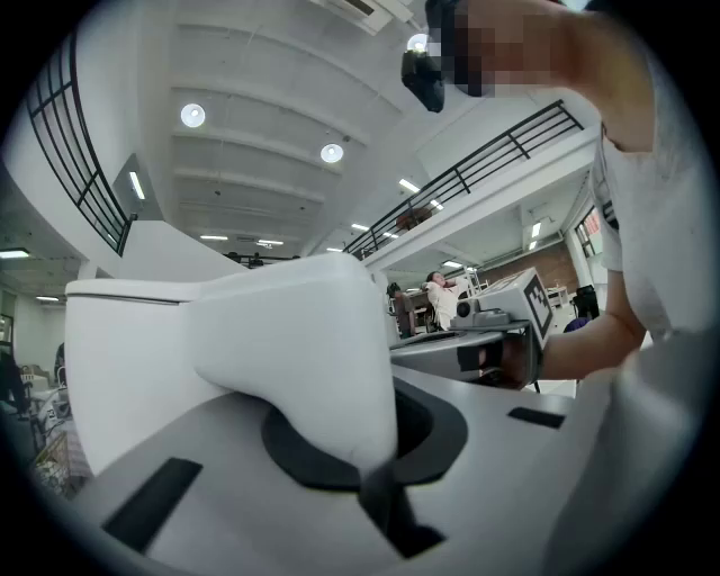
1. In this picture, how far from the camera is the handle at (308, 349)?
around 0.2 feet
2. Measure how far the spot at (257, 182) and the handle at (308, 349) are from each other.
around 18.4 feet
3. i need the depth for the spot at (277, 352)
around 0.2 feet
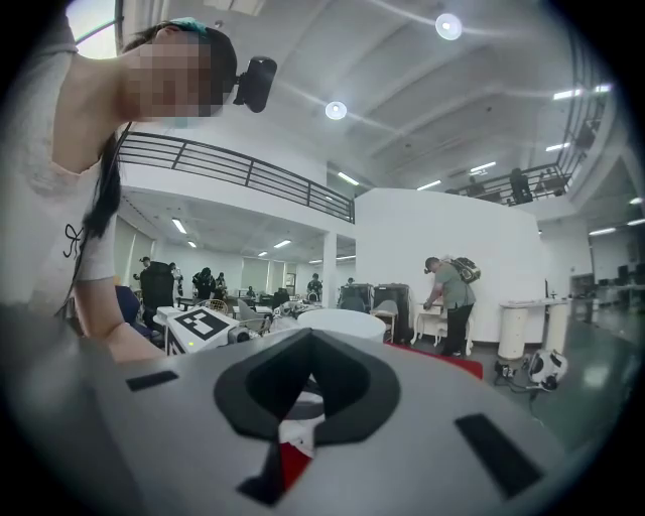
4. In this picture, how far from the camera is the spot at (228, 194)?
around 8.1 feet
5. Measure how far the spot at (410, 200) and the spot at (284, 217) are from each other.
around 8.8 feet
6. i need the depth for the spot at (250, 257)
around 17.3 feet
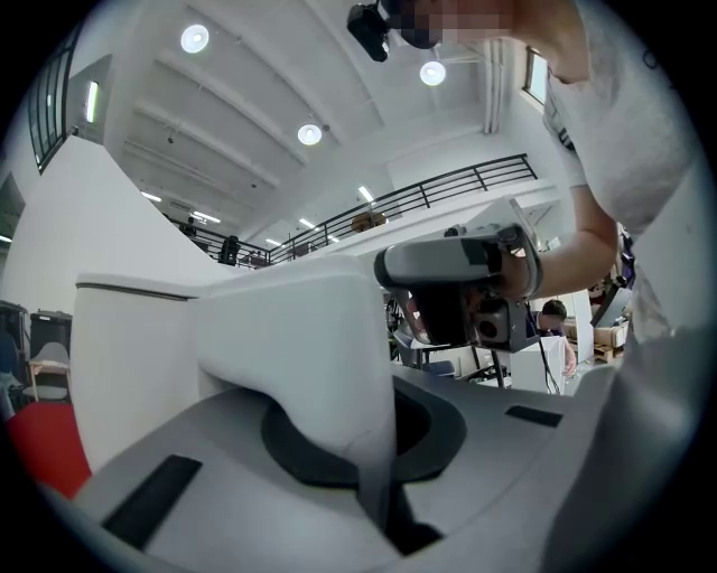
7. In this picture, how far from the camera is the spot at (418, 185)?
around 10.8 feet
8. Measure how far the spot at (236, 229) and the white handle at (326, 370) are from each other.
around 24.7 feet
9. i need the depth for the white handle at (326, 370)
around 0.2 feet
